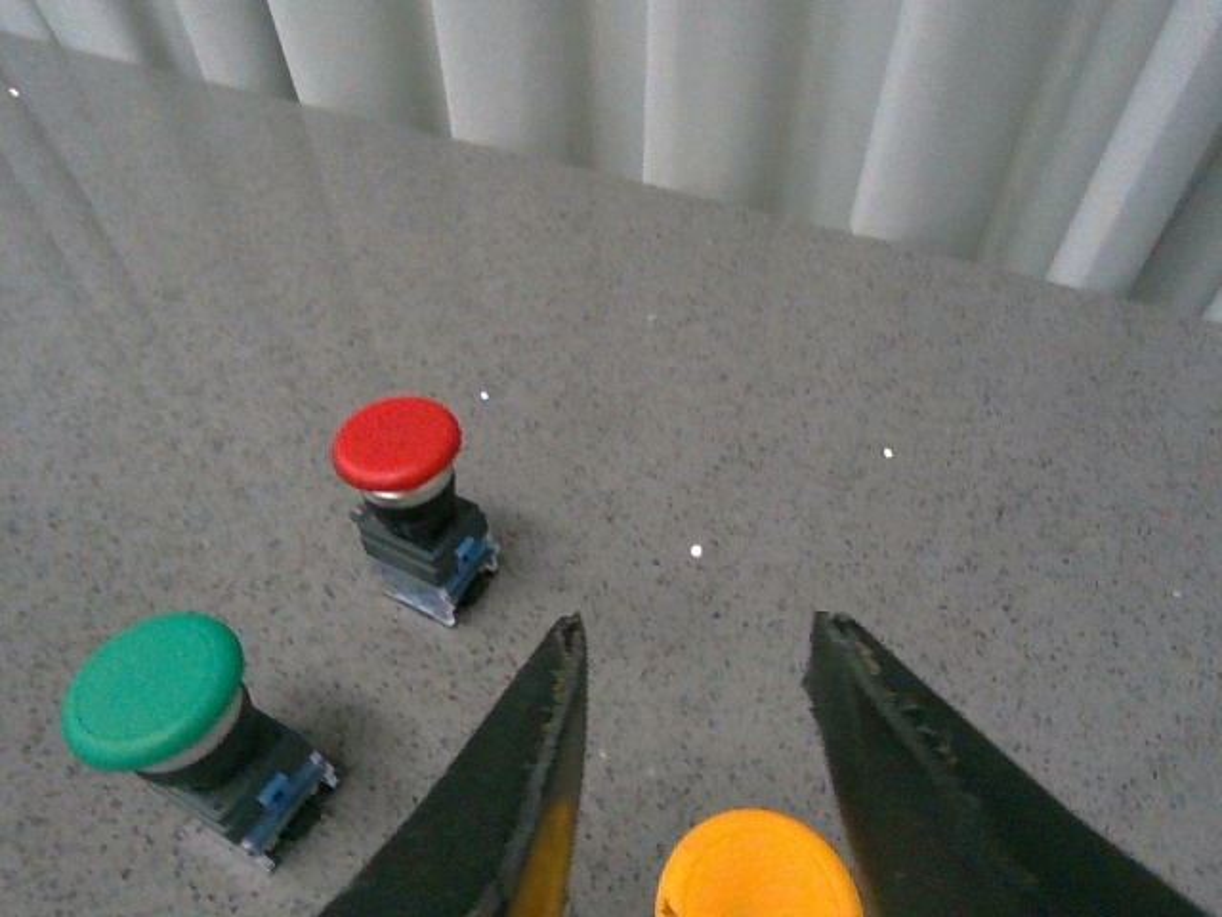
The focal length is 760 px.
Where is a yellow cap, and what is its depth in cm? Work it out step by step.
Location: (760, 868)
Edges: (667, 862), (842, 862)
Size in the image = 842 - 667 = 175 px
Real size ≈ 3.3 cm
Distance = focal length * real size / size in the image = 760 * 3.3 / 175 = 14.3 cm
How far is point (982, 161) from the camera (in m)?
0.428
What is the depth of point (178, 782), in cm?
17.6
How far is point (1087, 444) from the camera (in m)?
0.328
